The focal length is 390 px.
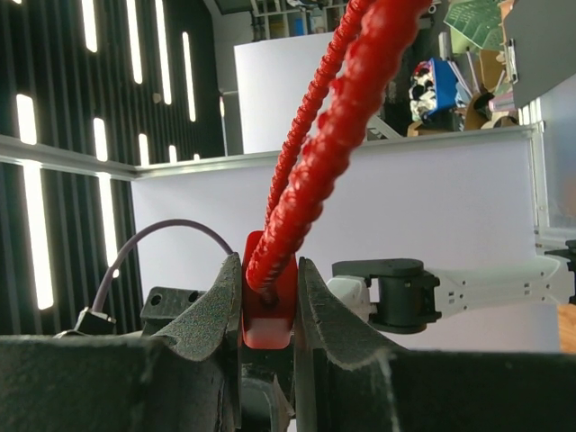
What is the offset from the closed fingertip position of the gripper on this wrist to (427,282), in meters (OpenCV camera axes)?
(0.188, 0.068, 0.361)

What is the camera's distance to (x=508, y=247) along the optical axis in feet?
2.898

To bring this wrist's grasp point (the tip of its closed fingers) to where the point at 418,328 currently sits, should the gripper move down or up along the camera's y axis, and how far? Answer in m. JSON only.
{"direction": "down", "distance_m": 0.128}

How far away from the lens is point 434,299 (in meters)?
0.517

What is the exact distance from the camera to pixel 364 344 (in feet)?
0.241

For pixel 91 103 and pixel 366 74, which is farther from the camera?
pixel 91 103

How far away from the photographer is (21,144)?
554mm

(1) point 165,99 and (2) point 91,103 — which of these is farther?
(1) point 165,99

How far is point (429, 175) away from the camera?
0.885 metres

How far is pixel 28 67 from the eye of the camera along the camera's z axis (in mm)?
2190

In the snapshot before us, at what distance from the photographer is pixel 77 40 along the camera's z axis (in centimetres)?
272.8

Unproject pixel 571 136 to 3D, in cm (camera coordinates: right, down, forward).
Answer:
(52.7, -14.8, 73.1)

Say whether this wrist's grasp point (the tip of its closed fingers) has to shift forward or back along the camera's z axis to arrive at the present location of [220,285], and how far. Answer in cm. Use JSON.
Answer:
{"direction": "back", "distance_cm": 4.0}

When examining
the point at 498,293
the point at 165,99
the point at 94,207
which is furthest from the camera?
the point at 165,99

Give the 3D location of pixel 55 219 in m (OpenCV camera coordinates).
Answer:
(-1.410, 0.019, 2.306)

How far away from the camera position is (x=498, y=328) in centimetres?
89.0

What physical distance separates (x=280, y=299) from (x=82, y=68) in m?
3.227

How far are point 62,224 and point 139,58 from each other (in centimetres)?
203.5

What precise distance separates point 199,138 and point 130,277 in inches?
79.38

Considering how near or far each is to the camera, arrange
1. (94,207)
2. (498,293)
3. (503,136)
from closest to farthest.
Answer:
(498,293) → (503,136) → (94,207)

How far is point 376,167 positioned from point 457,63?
2253 millimetres

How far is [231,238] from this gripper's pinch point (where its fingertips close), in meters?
0.779

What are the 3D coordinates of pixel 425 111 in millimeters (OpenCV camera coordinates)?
(1165, -891, 3334)

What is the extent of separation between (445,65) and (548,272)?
9.980 feet

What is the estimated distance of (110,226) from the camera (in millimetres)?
2861

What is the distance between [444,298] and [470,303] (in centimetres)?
3.8

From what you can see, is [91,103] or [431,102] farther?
[431,102]
